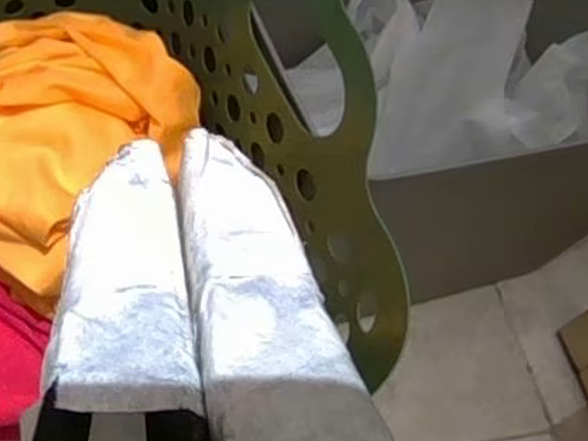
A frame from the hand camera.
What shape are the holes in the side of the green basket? Round to oval
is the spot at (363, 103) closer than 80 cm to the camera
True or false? True
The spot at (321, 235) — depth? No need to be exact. 54 cm
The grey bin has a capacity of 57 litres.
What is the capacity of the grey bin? The grey bin has a capacity of 57 litres.
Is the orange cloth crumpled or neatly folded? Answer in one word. Crumpled
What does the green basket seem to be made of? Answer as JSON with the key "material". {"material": "plastic"}
